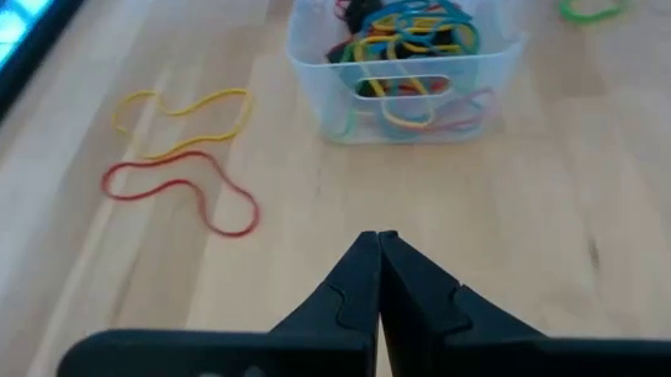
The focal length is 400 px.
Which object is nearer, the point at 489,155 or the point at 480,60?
the point at 480,60

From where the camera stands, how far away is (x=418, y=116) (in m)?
0.27

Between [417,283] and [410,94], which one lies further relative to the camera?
[410,94]

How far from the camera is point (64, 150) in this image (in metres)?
0.33

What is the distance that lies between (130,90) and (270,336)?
39.2 centimetres

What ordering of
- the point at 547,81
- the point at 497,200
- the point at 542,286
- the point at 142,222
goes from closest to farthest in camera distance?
the point at 542,286, the point at 497,200, the point at 142,222, the point at 547,81

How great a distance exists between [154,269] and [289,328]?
233mm

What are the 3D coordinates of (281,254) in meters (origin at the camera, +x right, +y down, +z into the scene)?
(-0.034, 0.042, 0.255)

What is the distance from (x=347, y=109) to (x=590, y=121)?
170mm

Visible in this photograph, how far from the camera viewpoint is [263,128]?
0.32m

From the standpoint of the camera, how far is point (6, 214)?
302 mm

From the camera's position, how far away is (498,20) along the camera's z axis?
1.144ft

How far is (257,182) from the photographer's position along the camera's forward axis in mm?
288

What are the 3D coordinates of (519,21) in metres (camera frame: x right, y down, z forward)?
(0.160, -0.145, 0.345)

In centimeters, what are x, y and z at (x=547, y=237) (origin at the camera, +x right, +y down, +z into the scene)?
(12.5, 2.9, 23.9)

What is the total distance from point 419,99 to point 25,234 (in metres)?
0.30

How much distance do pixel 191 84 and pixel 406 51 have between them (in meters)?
0.19

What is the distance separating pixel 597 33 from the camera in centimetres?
32.5

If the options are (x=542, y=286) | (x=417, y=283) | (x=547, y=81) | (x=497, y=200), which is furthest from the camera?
(x=547, y=81)

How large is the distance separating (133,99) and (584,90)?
1.222 feet

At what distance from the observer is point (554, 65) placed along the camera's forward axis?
31.2cm

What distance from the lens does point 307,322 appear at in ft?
0.20

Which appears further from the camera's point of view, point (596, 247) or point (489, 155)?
point (489, 155)
